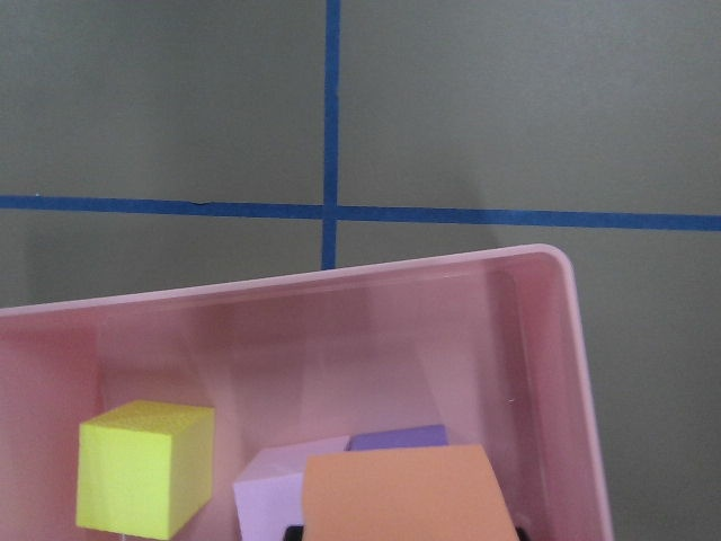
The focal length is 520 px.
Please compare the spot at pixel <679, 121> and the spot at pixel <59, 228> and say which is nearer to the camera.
the spot at pixel <679, 121>
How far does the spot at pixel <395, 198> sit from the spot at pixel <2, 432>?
28.0 centimetres
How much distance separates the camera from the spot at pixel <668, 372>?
33.2 centimetres
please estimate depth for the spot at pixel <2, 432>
30.4 centimetres
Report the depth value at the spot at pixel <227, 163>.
37.2 centimetres
